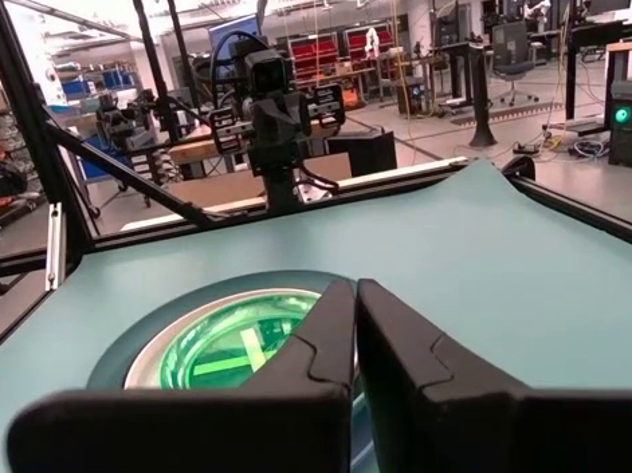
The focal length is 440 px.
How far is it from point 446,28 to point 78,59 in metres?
3.558

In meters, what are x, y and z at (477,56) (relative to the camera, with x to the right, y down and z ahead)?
(1.414, -1.583, 3.840)

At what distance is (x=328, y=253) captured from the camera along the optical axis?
0.588 meters

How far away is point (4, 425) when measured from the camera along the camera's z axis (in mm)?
375

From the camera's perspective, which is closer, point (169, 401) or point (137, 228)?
point (169, 401)

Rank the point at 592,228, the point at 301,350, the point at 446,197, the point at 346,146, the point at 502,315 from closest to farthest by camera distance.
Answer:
1. the point at 301,350
2. the point at 502,315
3. the point at 592,228
4. the point at 446,197
5. the point at 346,146

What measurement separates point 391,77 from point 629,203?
281.1cm

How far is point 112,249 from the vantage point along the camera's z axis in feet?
2.468

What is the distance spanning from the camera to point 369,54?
14.734 feet

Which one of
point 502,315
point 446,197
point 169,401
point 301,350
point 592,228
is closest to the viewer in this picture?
point 169,401

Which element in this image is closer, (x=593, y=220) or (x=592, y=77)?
(x=593, y=220)

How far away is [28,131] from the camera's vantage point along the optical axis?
2.272ft

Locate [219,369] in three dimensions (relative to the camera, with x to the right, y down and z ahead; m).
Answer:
(-0.080, 0.109, 0.355)

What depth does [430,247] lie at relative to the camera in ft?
1.815

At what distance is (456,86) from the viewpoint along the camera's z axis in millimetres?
4480

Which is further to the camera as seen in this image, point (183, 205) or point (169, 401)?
point (183, 205)

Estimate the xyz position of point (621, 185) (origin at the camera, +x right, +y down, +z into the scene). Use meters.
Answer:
(1.879, -0.314, 2.688)

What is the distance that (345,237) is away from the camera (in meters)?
0.626

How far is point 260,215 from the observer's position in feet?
2.488

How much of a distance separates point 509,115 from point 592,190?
187.7cm

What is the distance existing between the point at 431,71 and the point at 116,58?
10.022 feet

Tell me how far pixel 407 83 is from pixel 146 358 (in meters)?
4.629

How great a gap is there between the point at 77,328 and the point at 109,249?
26.5 centimetres
